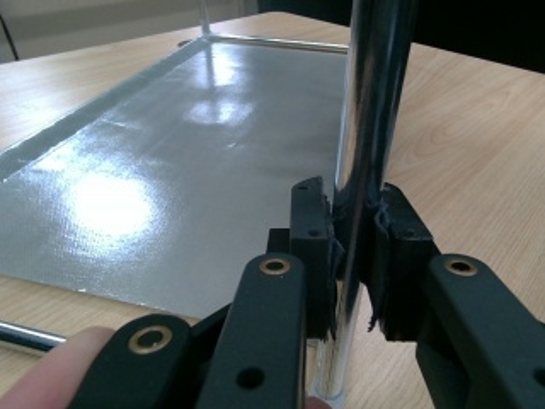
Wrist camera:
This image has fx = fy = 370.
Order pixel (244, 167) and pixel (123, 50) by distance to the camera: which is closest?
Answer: Pixel (244, 167)
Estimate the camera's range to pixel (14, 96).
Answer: 397 millimeters
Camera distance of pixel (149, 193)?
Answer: 261 millimeters
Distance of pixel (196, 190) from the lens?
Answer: 263 millimeters
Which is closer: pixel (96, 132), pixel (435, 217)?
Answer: Pixel (435, 217)
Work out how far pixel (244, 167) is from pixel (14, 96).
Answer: 277 millimeters
